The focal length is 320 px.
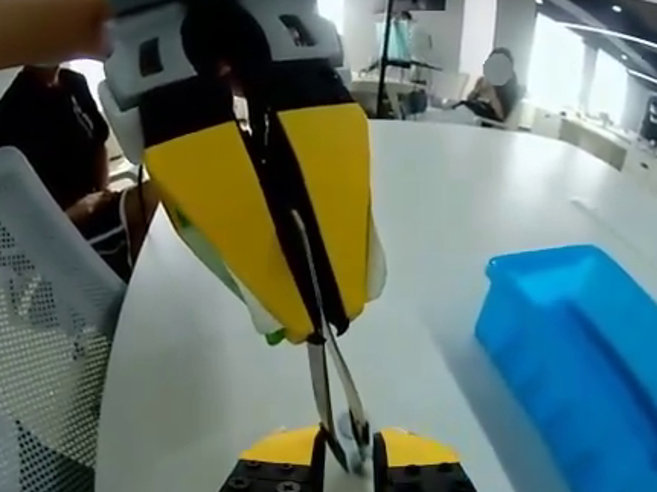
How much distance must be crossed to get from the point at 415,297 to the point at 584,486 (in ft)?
0.533

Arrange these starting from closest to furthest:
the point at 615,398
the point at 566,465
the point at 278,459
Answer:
1. the point at 278,459
2. the point at 566,465
3. the point at 615,398

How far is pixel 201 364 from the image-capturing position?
165mm

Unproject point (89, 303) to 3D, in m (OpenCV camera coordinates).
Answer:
(-0.180, 0.036, 0.190)

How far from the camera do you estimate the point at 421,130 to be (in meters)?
0.673

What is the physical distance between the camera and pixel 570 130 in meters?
2.247

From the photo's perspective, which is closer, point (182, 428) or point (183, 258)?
point (182, 428)

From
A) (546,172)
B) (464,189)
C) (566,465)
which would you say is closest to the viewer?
(566,465)

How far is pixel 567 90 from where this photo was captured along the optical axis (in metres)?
3.234

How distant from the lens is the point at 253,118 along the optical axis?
0.075 m

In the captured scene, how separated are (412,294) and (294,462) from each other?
0.158 metres

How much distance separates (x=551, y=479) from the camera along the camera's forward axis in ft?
0.321

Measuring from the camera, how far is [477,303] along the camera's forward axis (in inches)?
8.16

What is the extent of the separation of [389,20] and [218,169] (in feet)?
6.496

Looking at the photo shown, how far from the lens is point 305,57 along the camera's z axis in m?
0.078

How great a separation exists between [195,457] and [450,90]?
350.8 cm

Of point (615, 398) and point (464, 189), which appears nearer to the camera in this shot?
point (615, 398)

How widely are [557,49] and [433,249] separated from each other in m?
4.931

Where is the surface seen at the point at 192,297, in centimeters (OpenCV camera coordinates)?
(-9.7, 3.4, 21.3)

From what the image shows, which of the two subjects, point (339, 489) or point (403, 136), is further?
point (403, 136)

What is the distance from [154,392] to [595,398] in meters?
0.219

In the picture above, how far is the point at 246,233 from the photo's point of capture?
0.184ft

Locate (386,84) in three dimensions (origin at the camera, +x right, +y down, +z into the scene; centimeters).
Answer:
(36.8, -110.5, 197.0)
